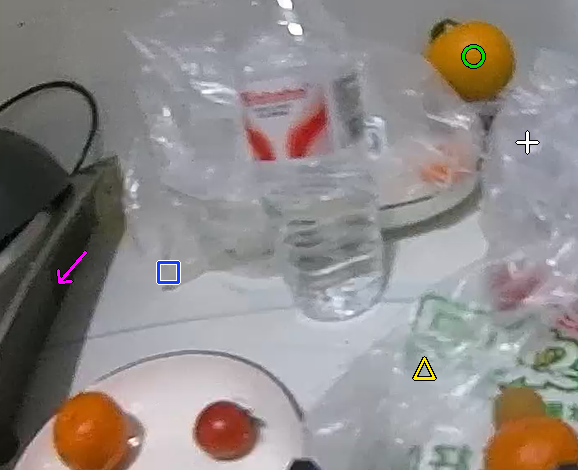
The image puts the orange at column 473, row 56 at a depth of 19.1 inches.
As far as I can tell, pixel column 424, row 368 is 9.5 inches from the camera.
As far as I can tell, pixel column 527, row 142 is 10.1 inches from the camera.
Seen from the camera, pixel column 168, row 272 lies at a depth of 16.8 inches.
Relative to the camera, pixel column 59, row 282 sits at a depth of 17.5 inches.
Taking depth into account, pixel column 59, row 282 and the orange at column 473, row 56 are 17.9 inches apart.
